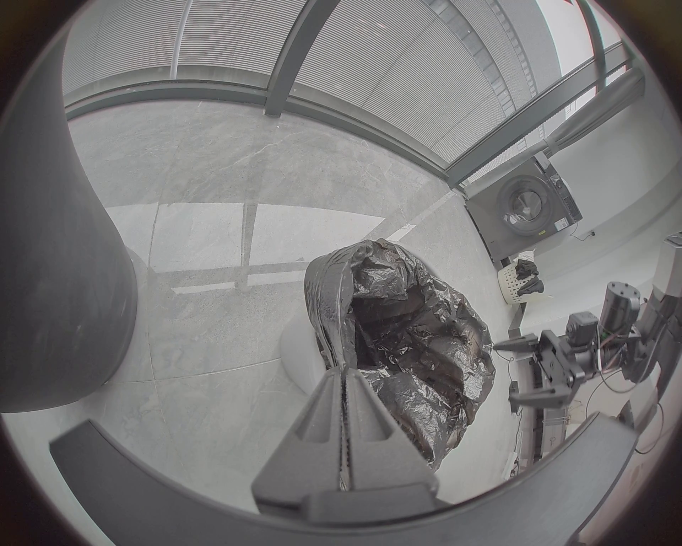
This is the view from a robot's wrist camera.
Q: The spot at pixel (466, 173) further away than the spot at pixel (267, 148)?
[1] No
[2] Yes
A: 2
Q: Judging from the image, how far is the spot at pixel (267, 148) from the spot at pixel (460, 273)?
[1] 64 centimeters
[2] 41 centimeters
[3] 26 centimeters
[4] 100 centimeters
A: 4
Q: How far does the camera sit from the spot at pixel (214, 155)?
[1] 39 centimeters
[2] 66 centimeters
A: 1
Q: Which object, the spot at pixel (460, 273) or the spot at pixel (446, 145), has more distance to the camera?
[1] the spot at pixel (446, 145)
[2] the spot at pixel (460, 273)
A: 1
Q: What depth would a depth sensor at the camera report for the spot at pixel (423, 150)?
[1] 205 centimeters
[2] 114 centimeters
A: 2
